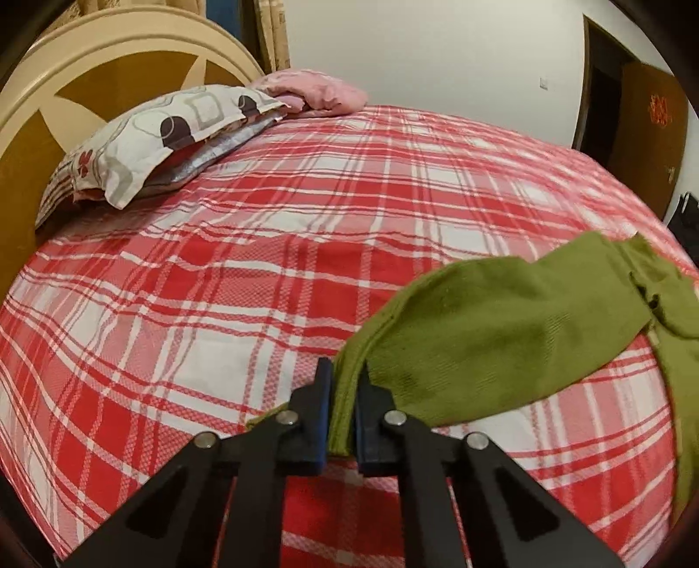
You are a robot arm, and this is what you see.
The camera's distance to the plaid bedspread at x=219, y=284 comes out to 18.0cm.
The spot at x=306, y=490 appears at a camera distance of 9.2cm.
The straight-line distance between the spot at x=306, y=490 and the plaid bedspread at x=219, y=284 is 14.7cm.
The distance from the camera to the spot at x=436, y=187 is 29.9cm.
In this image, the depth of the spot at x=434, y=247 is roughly 21.0cm.
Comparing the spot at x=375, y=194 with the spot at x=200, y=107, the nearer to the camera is the spot at x=375, y=194.
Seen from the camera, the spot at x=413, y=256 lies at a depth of 19.9cm.
